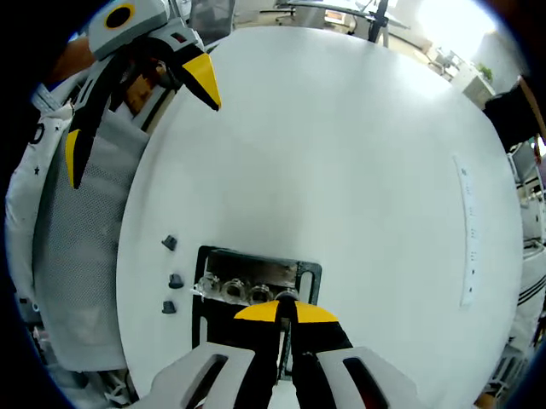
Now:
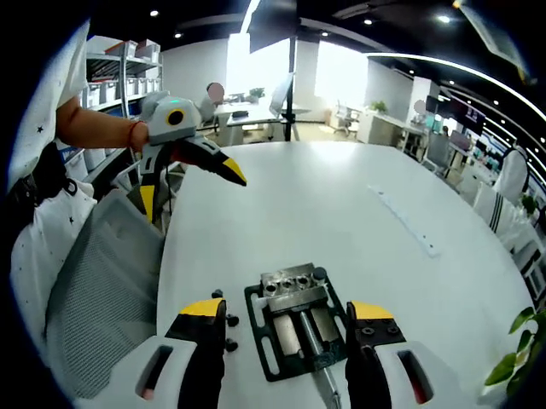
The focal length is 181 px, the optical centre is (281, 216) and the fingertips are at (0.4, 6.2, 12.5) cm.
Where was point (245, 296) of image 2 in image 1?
[198, 256]
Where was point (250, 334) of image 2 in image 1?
[189, 304]
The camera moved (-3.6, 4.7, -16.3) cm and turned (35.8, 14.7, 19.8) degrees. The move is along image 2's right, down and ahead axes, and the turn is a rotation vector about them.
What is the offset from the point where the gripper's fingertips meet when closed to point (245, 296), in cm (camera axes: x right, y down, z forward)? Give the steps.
In image 1: (198, 256)
Lens distortion: small
Without the rotation = (198, 256) rotated by (-35.8, -14.7, -19.8) degrees = (118, 528)
Disparity in y = 528 - 296 = 232 px
Pixels from centre = 528 - 216 = 312 px
Depth = (focal length * move down - pixels from centre * move ahead) / disparity = (181 * 4.7 - 312 * (-16.3)) / 232 = (850.7 - (-5085.6)) / 232 = 5936.3 / 232 = 25.6 cm
Right of the camera ≈ -5.6 cm
Down from the camera ≈ 12.3 cm
From the fingertips = (right, down, depth) - fingertips = (-5.6, 12.3, 25.6) - (0.4, 6.2, 12.5) = (-6.0, 6.1, 13.1) cm
Between the fingers? no
